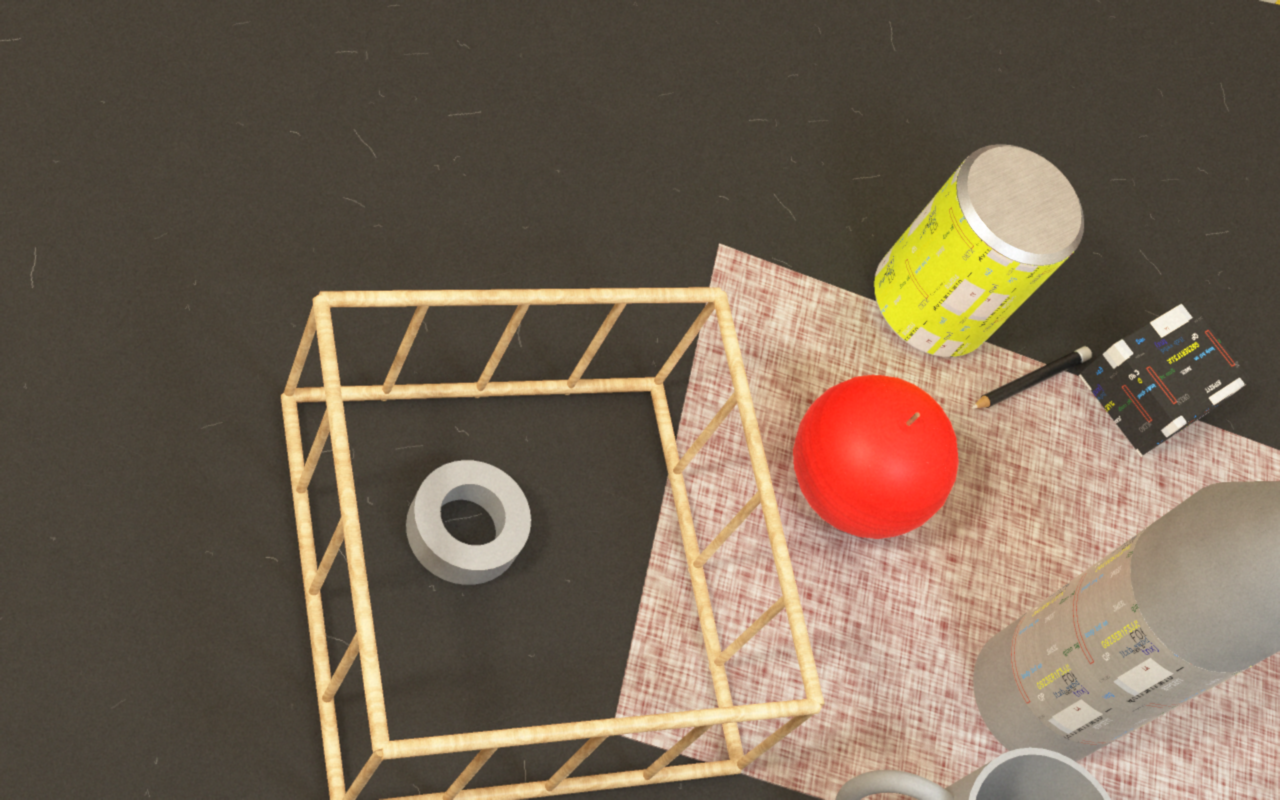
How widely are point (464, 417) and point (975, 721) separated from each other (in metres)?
0.30

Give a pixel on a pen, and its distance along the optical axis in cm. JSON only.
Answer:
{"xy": [1033, 378], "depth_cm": 103.0}

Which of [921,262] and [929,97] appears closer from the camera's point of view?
[921,262]

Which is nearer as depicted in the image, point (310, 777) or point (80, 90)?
point (310, 777)

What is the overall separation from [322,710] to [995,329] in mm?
430

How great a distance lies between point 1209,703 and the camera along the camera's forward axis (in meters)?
0.98

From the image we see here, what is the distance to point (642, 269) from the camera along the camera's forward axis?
99.0 centimetres

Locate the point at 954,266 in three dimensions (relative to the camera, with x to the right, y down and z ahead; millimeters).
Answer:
(165, -70, 957)

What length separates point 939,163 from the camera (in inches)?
43.08

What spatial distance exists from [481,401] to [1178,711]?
0.40 meters

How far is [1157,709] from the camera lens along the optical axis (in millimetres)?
848

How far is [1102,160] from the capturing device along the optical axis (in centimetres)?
113.9

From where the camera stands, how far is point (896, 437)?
89.6 cm

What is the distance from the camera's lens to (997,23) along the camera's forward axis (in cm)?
116.5

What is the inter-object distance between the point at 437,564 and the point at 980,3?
550mm

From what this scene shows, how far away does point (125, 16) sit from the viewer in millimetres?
958

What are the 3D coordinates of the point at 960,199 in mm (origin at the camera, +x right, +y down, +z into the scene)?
(165, -103, 939)

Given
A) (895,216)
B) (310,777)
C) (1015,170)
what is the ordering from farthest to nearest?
(895,216), (1015,170), (310,777)
